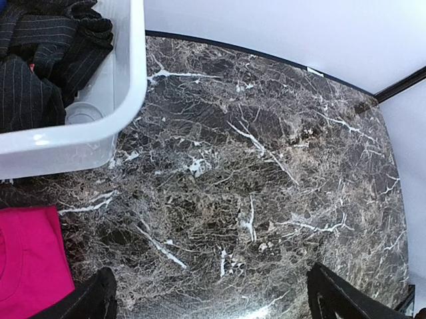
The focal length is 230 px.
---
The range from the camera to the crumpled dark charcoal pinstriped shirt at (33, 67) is 18.2 centimeters.
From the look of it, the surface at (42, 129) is 11.0 centimeters from the camera.
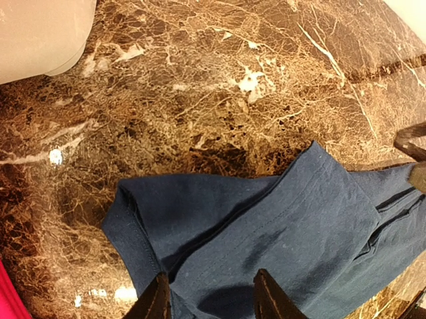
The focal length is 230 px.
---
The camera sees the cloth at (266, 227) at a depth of 14.1 centimeters.
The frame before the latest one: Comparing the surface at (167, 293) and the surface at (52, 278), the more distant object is the surface at (167, 293).
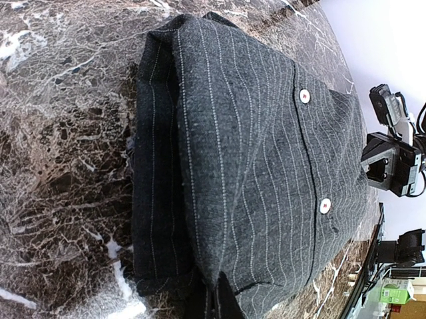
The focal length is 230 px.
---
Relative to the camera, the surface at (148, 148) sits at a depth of 12.4 centimeters.
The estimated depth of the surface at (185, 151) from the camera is 10.0 centimeters.
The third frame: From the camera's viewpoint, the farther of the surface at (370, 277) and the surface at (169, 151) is the surface at (370, 277).
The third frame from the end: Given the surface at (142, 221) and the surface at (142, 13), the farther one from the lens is the surface at (142, 221).
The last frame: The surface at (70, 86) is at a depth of 10.8 centimeters.
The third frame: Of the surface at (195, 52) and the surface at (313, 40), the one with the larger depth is the surface at (313, 40).
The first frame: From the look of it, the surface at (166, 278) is 26.6 centimeters from the camera.
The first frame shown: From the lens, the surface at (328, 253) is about 37.1 centimeters away.
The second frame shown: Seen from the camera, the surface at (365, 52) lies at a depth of 22.7 centimeters.
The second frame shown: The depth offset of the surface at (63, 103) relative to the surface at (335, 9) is -8.5 centimeters.
